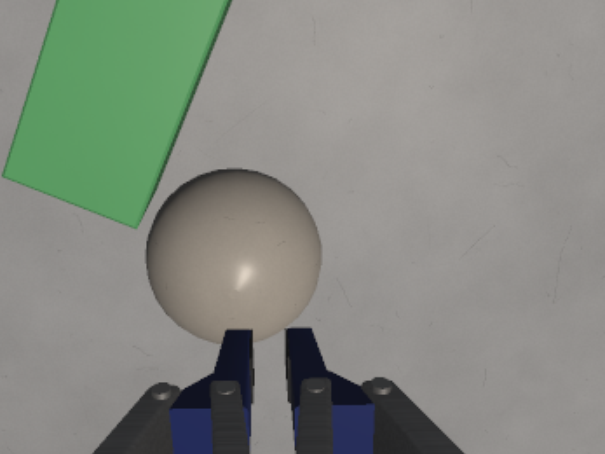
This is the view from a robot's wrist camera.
Operator: which one closer to camera, the spot at (x=13, y=81) or the ball at (x=232, y=255)?
Robot: The ball at (x=232, y=255)
Operator: Does the spot at (x=16, y=224) appear closer to the camera than the block at (x=124, y=49) in this picture?
Robot: Nope
Operator: What's the 3D distance the block at (x=124, y=49) to the ball at (x=232, y=255) (millimetres)? A rough figure will do. Say it as you would aloud.
Robot: Sixty-one millimetres
Operator: Is the spot at (x=7, y=371) nearer to the camera than the spot at (x=142, y=189), or the other way round?
Robot: The spot at (x=142, y=189)
